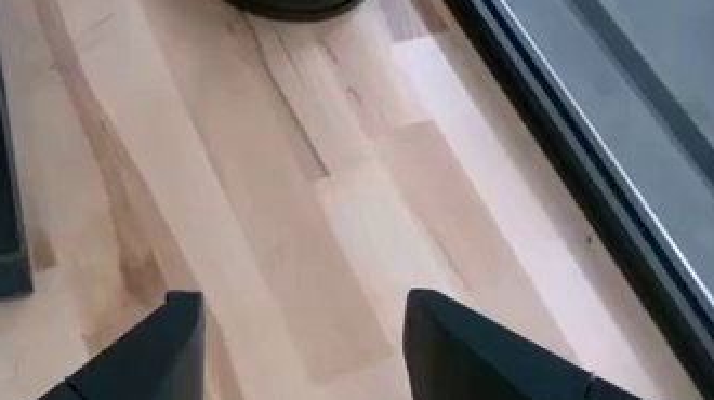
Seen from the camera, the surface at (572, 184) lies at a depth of 410 mm.
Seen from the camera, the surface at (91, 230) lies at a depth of 317 mm.
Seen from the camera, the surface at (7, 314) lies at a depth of 288 mm.
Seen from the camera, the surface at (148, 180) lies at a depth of 338 mm.
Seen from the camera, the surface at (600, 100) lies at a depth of 1778 mm.
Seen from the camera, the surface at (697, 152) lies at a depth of 1784 mm.
